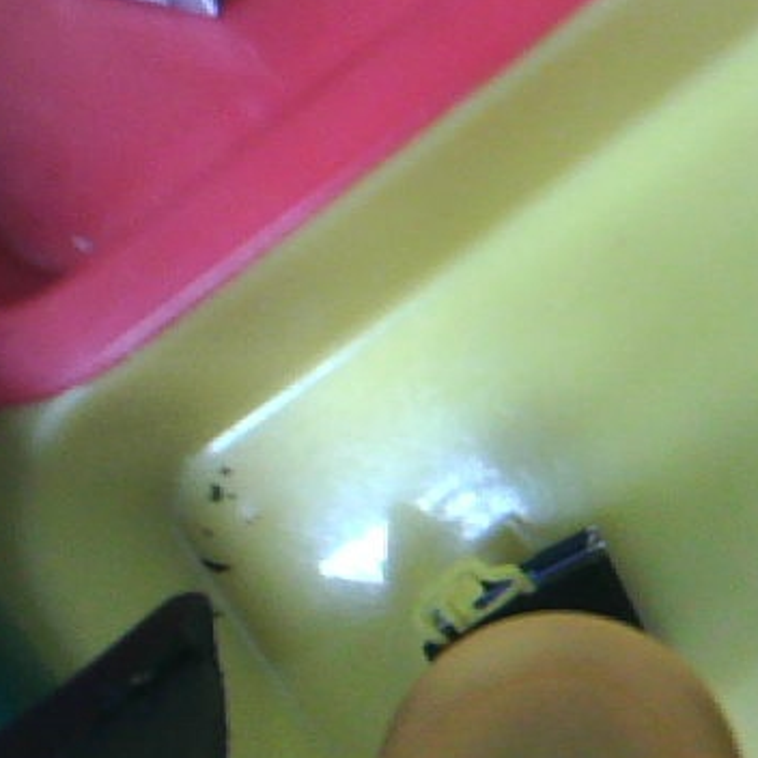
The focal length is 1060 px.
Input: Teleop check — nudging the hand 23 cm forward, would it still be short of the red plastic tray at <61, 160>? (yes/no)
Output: no
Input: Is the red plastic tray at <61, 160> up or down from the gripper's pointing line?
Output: The gripper should go up.
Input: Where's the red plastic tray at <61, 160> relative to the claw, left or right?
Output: My answer: left.
